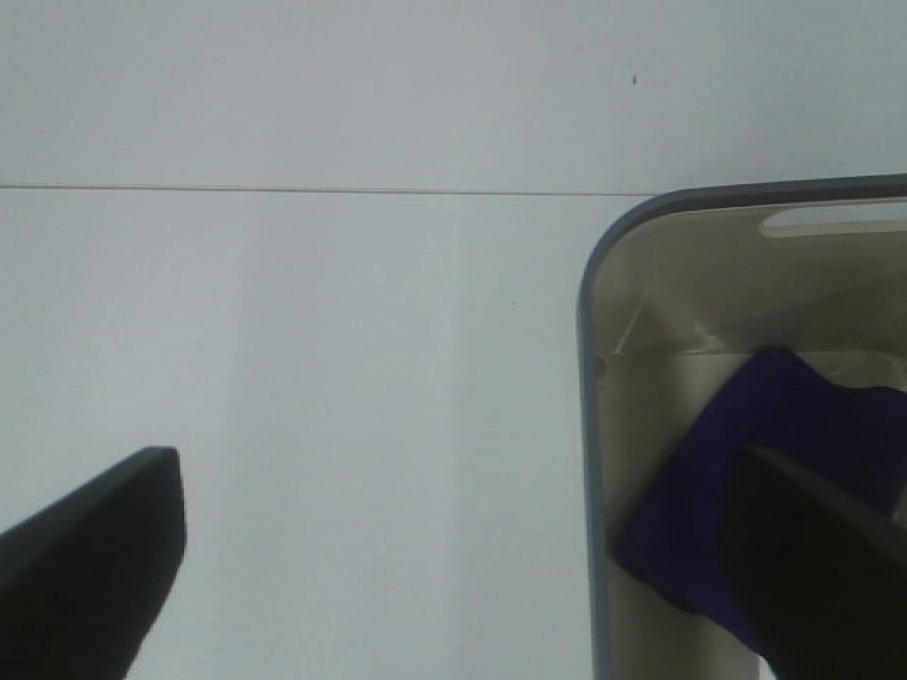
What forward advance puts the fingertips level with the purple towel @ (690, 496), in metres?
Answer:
0.256 metres
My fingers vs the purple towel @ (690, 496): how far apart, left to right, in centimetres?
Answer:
Right: 14.7 centimetres
